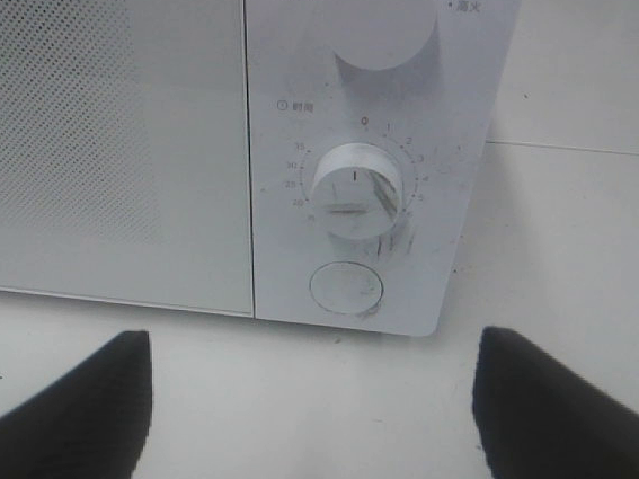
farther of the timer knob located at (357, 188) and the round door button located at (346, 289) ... The round door button.
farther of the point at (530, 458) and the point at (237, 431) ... The point at (237, 431).
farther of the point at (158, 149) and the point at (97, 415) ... The point at (158, 149).
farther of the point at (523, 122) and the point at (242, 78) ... The point at (523, 122).
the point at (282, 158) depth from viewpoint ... 23.4 cm.
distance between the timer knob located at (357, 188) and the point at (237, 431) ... 13.1 cm.
